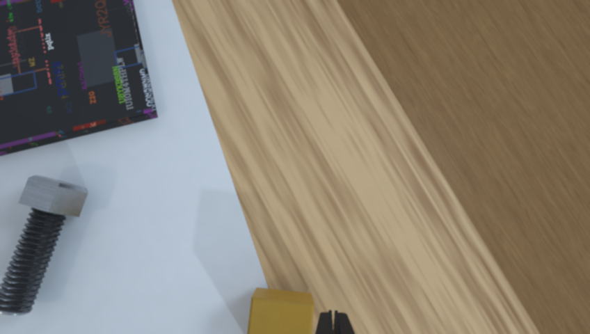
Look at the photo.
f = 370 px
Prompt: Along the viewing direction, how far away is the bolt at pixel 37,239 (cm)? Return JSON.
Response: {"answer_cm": 21.4}

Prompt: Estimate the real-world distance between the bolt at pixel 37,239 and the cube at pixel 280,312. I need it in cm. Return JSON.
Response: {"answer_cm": 14.5}

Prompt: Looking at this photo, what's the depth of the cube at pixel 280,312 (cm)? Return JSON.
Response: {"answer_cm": 19.8}

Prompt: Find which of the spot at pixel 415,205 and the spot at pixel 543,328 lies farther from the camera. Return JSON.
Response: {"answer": "spot at pixel 543,328"}

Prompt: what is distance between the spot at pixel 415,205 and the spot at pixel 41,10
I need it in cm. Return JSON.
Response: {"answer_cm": 28.1}

